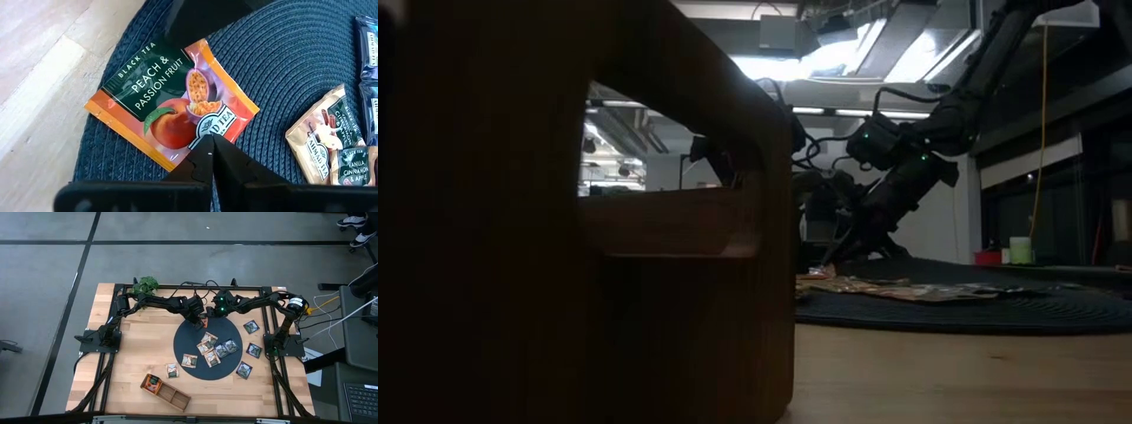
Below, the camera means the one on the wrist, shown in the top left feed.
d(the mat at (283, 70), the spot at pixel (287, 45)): 2.1 cm
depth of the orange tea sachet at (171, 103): 10.6 cm
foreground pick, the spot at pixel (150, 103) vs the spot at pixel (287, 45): the spot at pixel (150, 103)
